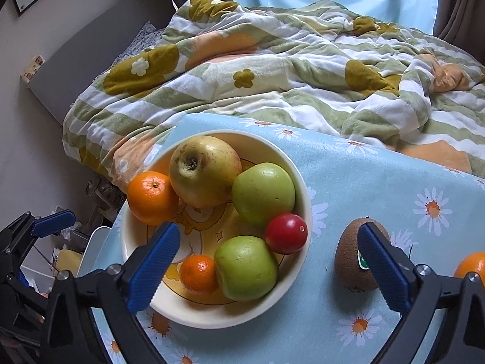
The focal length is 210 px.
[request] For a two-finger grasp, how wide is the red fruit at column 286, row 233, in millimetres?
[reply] 32 mm or so.
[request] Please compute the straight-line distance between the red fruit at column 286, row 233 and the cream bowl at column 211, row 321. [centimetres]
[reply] I get 9.6 cm.
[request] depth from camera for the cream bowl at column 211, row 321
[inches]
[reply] Roughly 5.2 in from the viewpoint.
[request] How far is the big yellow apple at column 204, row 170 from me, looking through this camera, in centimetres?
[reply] It's roughly 17.2 cm from the lens.
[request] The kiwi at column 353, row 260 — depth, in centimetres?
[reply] Somewhere near 14.1 cm.
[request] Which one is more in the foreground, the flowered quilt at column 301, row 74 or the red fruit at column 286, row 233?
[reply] Going with the red fruit.
